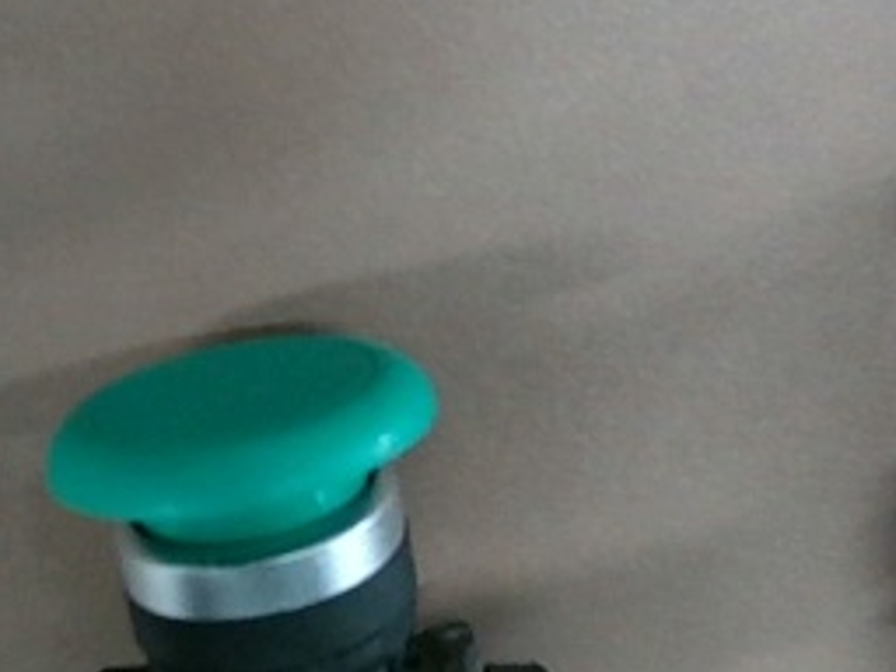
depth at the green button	13cm
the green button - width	3cm
